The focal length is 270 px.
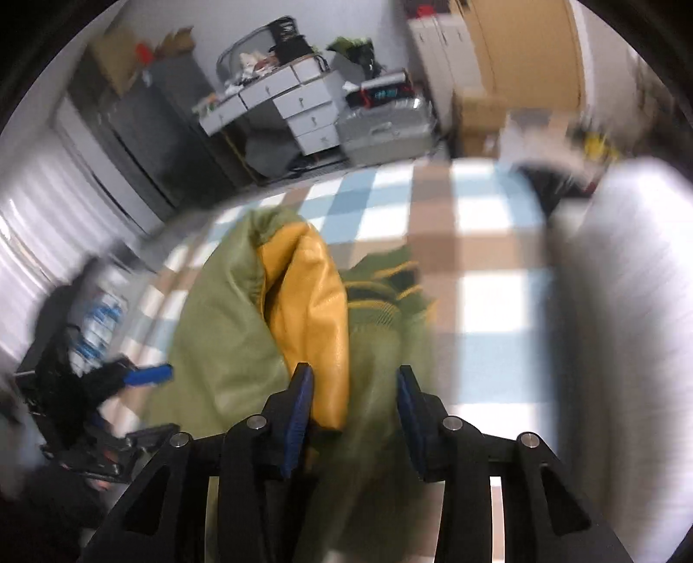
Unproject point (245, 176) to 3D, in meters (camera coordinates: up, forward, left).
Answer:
(0.930, 1.776, 0.836)

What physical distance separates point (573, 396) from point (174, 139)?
2.32m

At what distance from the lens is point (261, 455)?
2.61 inches

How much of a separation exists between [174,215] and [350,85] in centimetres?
204.6

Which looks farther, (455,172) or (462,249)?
(455,172)

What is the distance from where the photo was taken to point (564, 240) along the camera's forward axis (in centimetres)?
18.1

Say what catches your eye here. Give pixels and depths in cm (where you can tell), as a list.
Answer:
- jacket [225, 338]
- silver suitcase [386, 130]: 105.1 cm
- striped ribbed hem [381, 295]: 24.1 cm

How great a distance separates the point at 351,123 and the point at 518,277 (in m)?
1.18

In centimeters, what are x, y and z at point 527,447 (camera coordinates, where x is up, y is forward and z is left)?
(-4.5, 5.9, -5.2)

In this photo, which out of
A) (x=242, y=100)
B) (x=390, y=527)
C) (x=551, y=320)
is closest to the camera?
(x=390, y=527)

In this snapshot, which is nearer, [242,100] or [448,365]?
[448,365]

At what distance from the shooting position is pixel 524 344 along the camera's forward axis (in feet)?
0.57

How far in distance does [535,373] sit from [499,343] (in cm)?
3.9

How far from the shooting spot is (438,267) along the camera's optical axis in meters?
0.25

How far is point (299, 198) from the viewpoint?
443 millimetres

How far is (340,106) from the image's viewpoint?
1.21 meters

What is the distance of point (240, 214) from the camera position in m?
0.51

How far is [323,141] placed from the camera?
1.39 m
